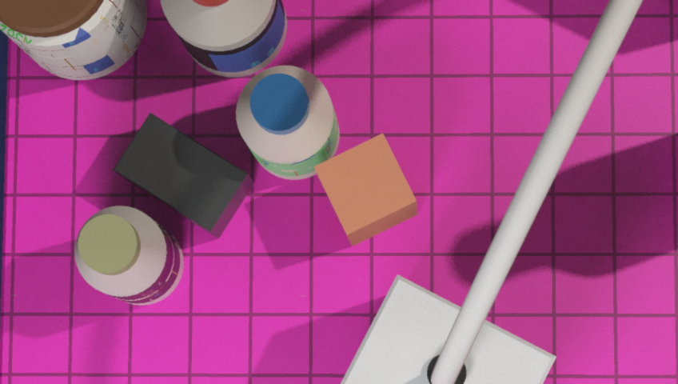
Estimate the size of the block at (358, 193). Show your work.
Real size ≈ 4.1 cm
Edges: (332, 206), (402, 172)
Size in pixels = √((402 - 332)² + (206 - 172)²) = 78 px
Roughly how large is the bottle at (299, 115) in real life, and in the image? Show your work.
Real size ≈ 5.0 cm
Edges: (250, 147), (329, 96)
Size in pixels = √((329 - 250)² + (147 - 96)²) = 94 px
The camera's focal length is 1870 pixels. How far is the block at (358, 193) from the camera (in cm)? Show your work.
Depth = focal length × real size / size in pixels = 1870 × 4.1 / 78 = 98.3 cm
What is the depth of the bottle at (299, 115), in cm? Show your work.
Depth = focal length × real size / size in pixels = 1870 × 5.0 / 94 = 99.5 cm
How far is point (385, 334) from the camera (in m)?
0.939
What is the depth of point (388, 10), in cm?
107.0
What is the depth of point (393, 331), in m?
0.939
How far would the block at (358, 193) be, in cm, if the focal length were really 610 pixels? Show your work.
Depth = focal length × real size / size in pixels = 610 × 4.1 / 78 = 32.1 cm
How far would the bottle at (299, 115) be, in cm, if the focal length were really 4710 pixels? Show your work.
Depth = focal length × real size / size in pixels = 4710 × 5.0 / 94 = 250.5 cm
